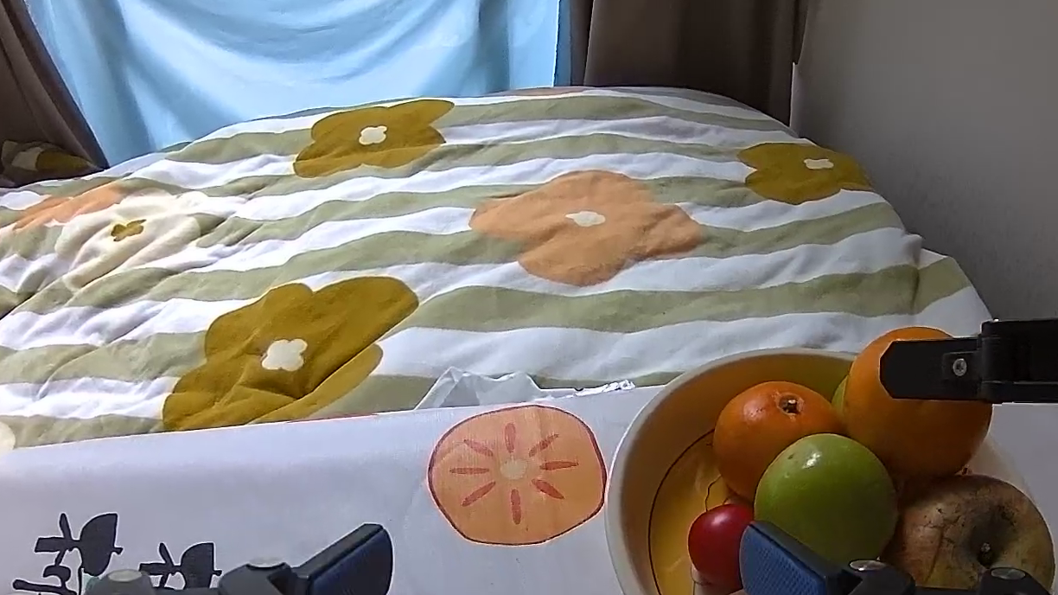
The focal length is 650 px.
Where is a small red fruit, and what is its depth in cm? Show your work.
Pixel: (720, 545)
Edges: (709, 586), (725, 503)
Size in the image = sqrt((725 - 709)^2 + (586 - 503)^2) = 85 px
True size: about 3.3 cm
Distance from the camera = focal length * true size / size in the image = 650 * 3.3 / 85 = 25.2 cm
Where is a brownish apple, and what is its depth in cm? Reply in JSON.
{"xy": [975, 540], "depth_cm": 18.9}
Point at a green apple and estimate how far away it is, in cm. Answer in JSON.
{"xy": [828, 497], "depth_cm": 20.1}
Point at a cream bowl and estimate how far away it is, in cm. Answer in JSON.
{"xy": [638, 445], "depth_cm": 27.1}
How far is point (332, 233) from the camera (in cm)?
81.2
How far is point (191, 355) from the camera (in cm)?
65.5
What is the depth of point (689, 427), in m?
0.30
